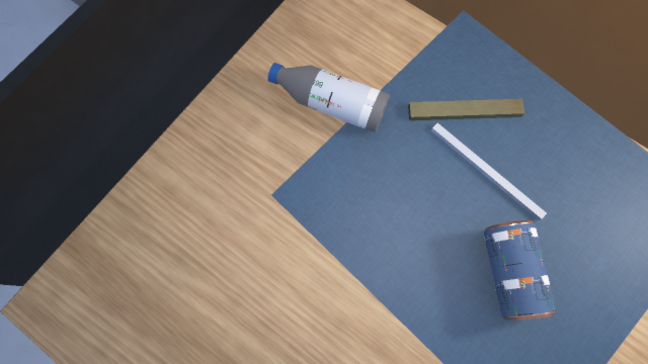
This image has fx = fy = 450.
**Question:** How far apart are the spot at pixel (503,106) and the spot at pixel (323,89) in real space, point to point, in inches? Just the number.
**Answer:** 11

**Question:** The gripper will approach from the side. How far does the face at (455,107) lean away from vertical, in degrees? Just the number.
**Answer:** 90

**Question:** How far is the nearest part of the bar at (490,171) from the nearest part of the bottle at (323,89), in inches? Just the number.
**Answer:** 3

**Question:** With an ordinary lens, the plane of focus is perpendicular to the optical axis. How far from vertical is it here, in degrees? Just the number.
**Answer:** 74

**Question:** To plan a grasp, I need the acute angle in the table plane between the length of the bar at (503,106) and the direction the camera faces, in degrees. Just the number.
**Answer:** 89

